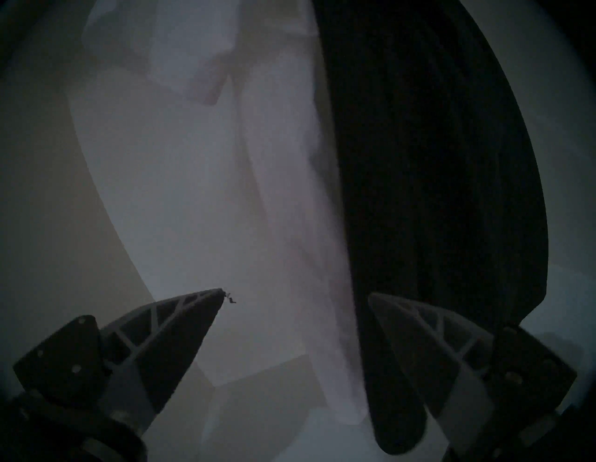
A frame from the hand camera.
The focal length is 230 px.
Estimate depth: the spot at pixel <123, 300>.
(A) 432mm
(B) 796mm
(A)

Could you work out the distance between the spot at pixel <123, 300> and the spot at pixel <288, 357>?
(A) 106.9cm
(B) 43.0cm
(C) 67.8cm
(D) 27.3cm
(B)

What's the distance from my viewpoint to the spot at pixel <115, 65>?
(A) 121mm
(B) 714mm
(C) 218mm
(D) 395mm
(D)

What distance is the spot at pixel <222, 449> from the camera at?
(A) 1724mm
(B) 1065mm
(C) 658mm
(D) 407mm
(D)

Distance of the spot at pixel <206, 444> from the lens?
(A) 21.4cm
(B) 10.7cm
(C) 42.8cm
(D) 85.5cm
(C)

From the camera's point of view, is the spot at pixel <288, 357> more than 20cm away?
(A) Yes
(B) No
(A)

